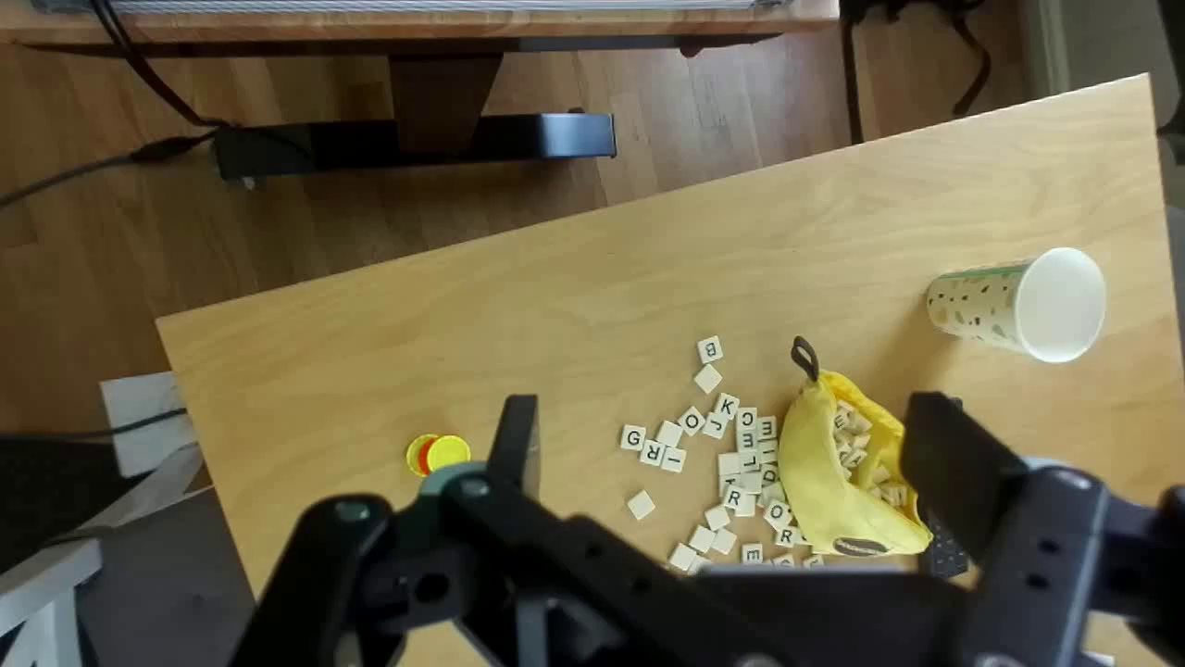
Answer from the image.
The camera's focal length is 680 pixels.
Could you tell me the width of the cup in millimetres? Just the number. 74
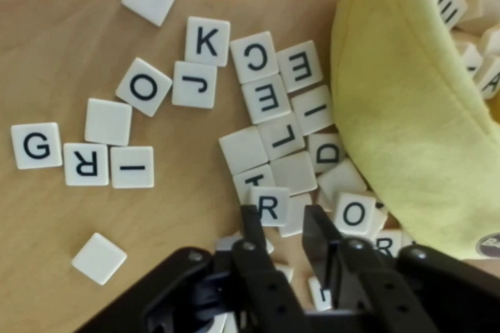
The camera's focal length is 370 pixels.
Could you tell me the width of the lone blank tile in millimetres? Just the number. 19
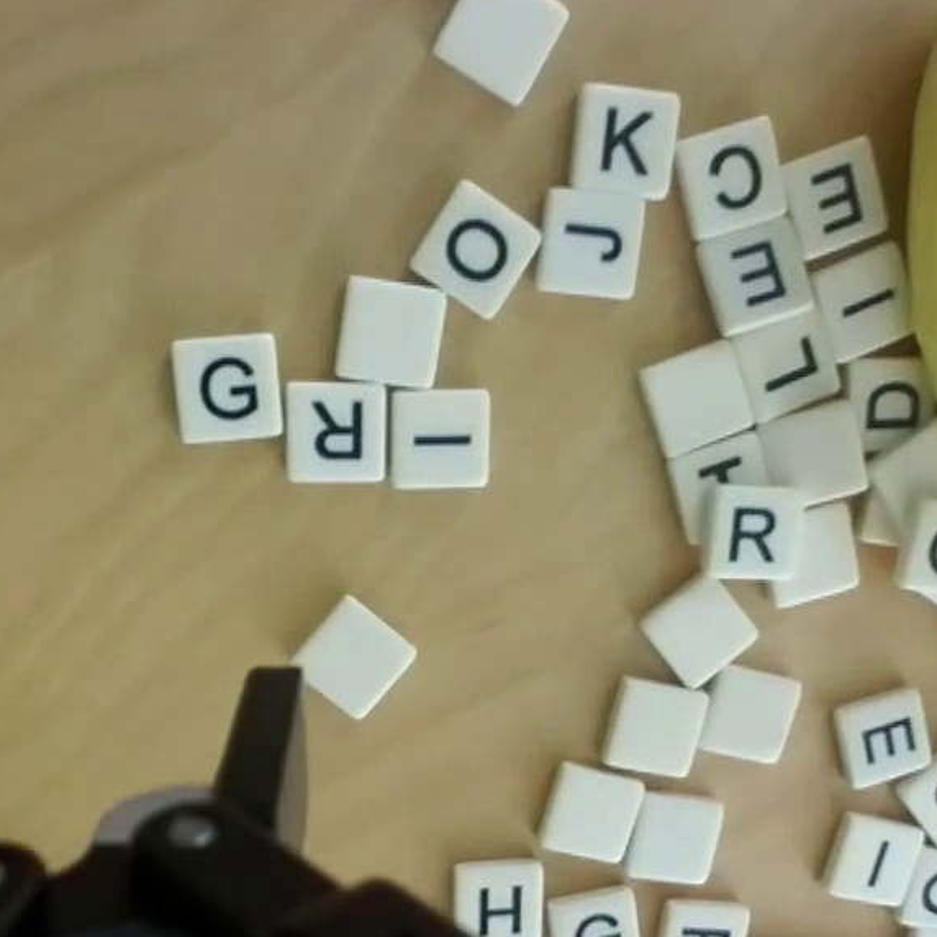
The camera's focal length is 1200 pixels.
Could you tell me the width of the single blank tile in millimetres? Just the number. 20
